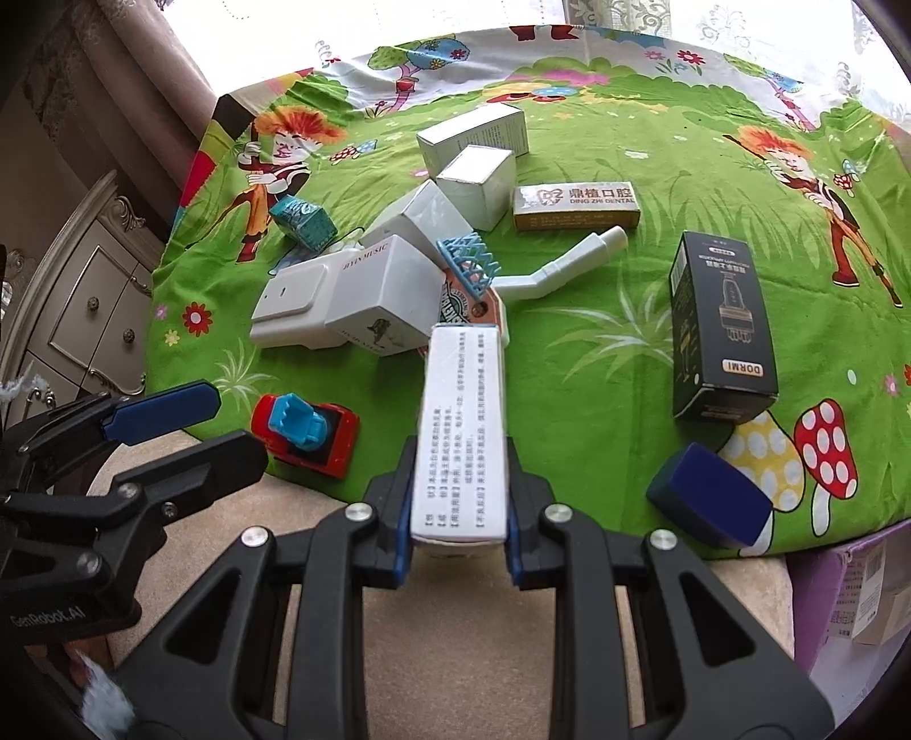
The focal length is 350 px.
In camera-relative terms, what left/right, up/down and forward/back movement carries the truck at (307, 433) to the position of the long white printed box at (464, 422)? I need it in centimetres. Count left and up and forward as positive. -7.0, 1.7, -4.8
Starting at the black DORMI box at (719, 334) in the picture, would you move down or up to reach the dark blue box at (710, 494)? down
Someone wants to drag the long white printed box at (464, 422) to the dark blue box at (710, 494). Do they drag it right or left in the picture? right
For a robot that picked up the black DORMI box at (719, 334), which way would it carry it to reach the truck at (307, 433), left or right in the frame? left
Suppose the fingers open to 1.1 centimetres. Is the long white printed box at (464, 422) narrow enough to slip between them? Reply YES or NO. NO
